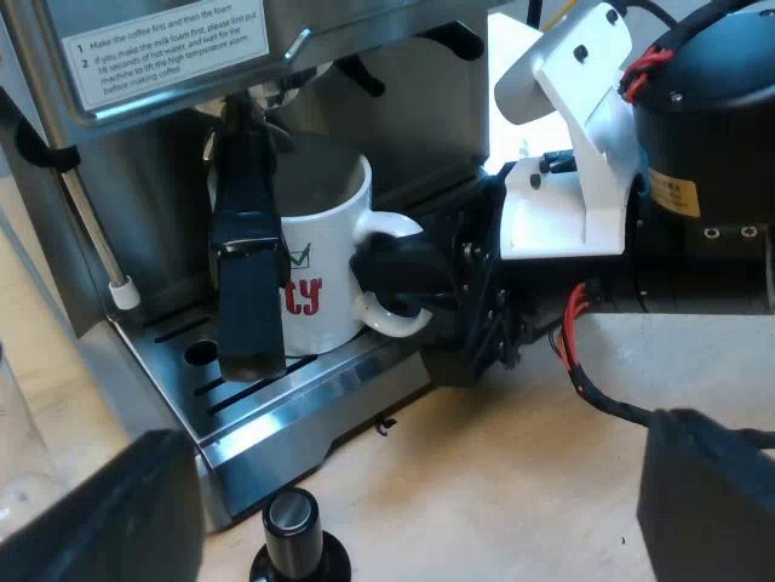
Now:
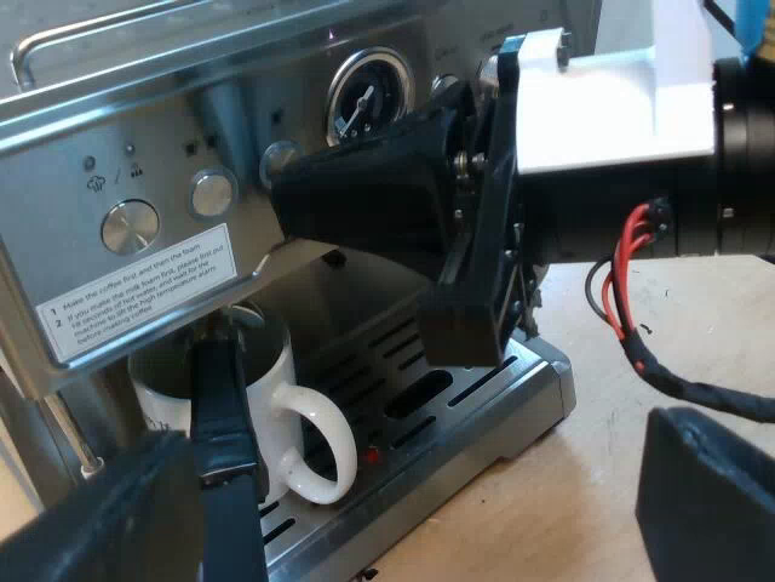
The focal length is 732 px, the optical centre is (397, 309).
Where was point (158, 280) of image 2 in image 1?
[187, 38]
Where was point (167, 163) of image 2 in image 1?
out of view
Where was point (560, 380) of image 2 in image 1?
hidden
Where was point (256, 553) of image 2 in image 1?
[273, 313]
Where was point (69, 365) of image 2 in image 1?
[95, 116]
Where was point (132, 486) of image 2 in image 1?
on the gripper
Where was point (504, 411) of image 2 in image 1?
hidden
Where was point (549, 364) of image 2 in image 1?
hidden
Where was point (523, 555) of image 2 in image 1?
[543, 418]
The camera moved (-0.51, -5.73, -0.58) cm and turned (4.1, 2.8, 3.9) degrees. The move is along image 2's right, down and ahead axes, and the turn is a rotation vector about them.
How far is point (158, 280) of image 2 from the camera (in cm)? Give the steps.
Same point in image 1: (187, 38)
Lens distortion: small
Corrected for the turn = (187, 38) rotated by (-4.1, -2.8, -3.9) degrees = (137, 108)
Shift in y = 108 - 280 = -172 px
Pixels from centre = 108 - 309 = -201 px
Depth = (focal length * move down - pixels from centre * move ahead) / shift = (732 * (-5.73) - (-201) * (-0.58)) / (-172) = (-4194.36 - 116.58) / (-172) = -4310.94 / (-172) = 25.1 cm
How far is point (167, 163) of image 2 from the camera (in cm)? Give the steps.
Same point in image 1: out of view, so can't triangulate
Depth ≈ 23.7 cm
